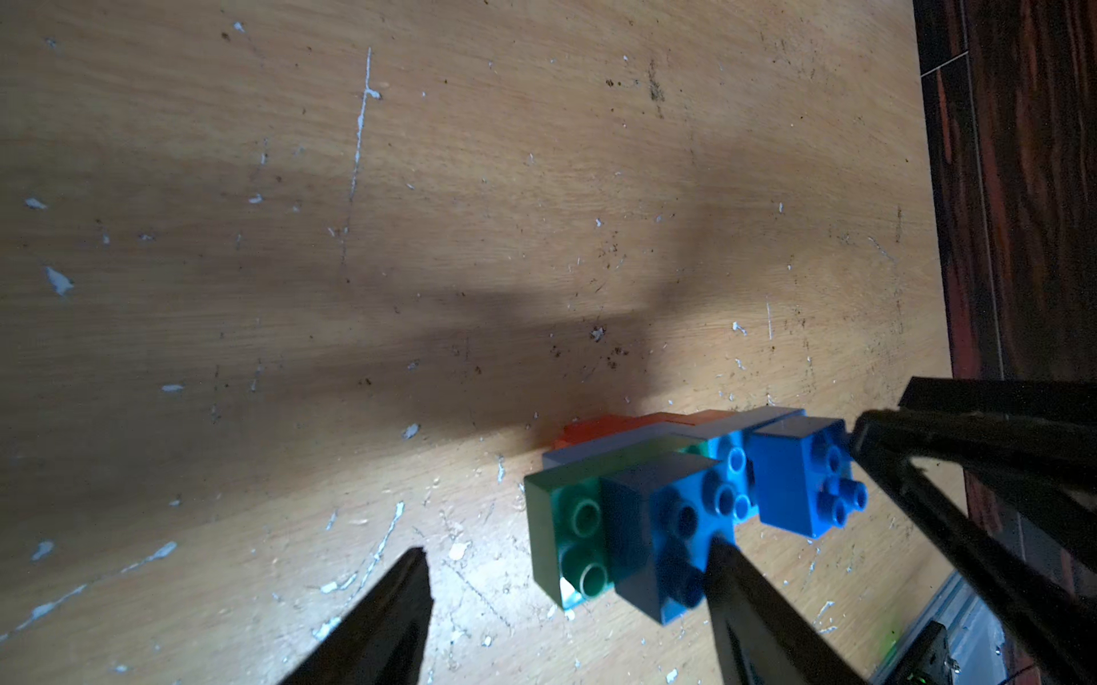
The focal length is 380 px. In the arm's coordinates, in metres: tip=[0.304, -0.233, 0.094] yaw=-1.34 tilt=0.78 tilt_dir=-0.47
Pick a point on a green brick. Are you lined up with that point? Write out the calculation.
Green brick: at (569, 552)
Spot straight below the gripper: (554, 559)
Offset right in the image: about 0.004 m
Offset up in the image: about 0.001 m
Image right, in the arm's axes = (cos(yaw), sin(yaw)) = (cos(-1.34), sin(-1.34)) = (0.229, -0.973)
Image up, in the arm's axes = (-sin(yaw), cos(yaw)) = (0.973, 0.229)
Move = offset right * image right + offset up * image up = 0.004 * (0.229, -0.973) + 0.001 * (0.973, 0.229) = (0.002, -0.004) m
New position = tip + move = (0.304, -0.233) + (0.002, -0.004) = (0.306, -0.237) m
Length of the move = sqrt(0.002^2 + (-0.004)^2) = 0.004 m
Lined up (within 0.02 m)? 0.004 < 0.02, so yes
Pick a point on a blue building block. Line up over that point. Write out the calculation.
Blue building block: at (809, 493)
Spot straight below the gripper: (554, 559)
Offset right in the image: about 0.084 m
Offset up in the image: about 0.009 m
Image right, in the arm's axes = (cos(yaw), sin(yaw)) = (cos(-1.34), sin(-1.34)) = (0.229, -0.973)
Image up, in the arm's axes = (-sin(yaw), cos(yaw)) = (0.973, 0.229)
Move = offset right * image right + offset up * image up = 0.084 * (0.229, -0.973) + 0.009 * (0.973, 0.229) = (0.028, -0.080) m
New position = tip + move = (0.304, -0.233) + (0.028, -0.080) = (0.332, -0.313) m
Length of the move = sqrt(0.028^2 + (-0.080)^2) = 0.085 m
Lined up before moving (within 0.02 m)? 0.085 >= 0.02, so no
